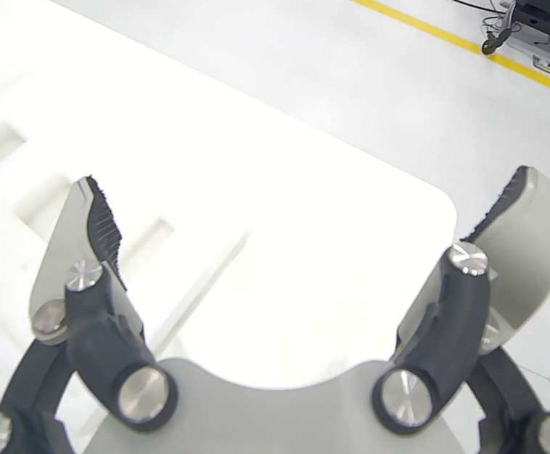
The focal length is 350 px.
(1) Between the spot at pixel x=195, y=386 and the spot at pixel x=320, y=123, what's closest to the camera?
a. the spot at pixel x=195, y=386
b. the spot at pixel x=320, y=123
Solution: a
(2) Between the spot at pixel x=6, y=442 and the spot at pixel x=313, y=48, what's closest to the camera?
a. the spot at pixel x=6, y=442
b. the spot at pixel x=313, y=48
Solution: a
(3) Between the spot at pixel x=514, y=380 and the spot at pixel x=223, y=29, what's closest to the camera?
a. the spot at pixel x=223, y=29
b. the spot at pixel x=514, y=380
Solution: b
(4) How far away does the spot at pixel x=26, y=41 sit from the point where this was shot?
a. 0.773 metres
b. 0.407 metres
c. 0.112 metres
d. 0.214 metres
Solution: b
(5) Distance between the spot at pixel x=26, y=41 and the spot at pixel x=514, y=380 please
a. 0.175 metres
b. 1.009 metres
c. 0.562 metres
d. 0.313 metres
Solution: c
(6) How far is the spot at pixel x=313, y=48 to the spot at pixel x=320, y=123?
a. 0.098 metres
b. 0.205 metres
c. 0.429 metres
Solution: c
